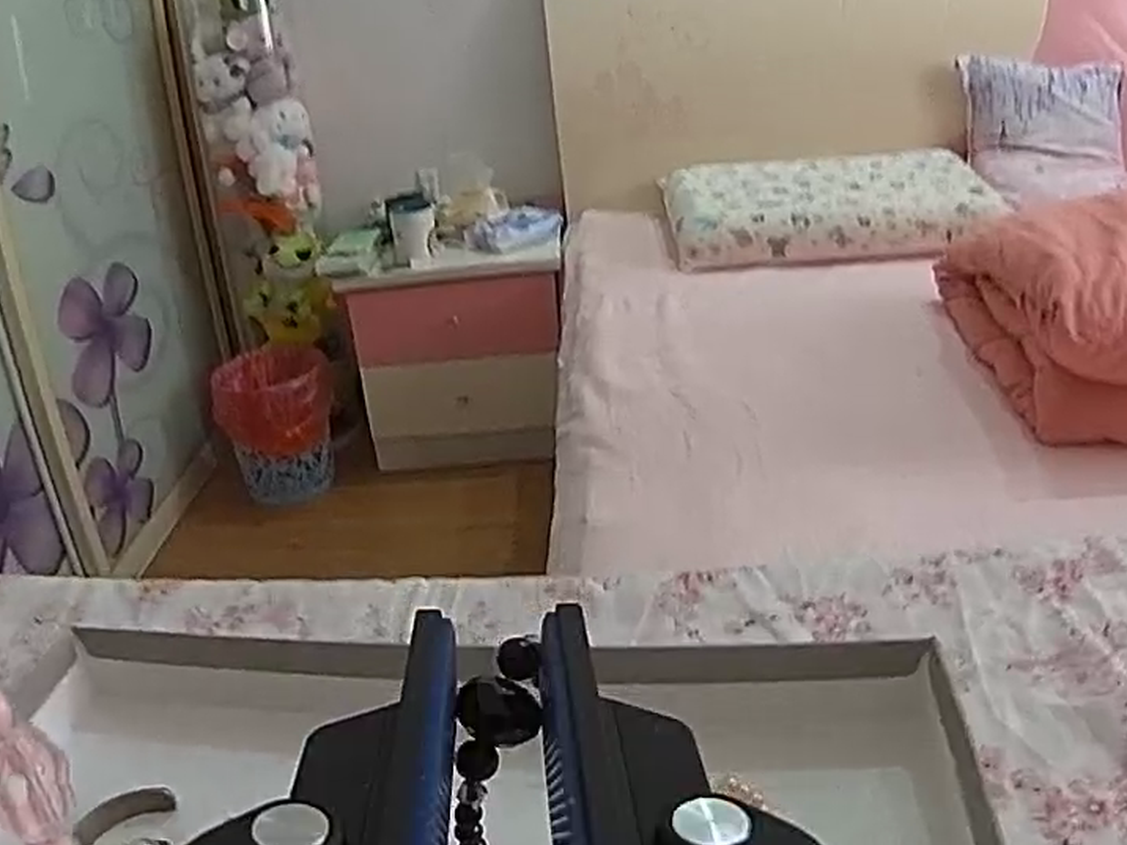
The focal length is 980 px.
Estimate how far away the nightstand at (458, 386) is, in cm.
211.2
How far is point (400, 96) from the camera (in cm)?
216.5
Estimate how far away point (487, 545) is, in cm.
182.9
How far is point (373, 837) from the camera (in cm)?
8.1
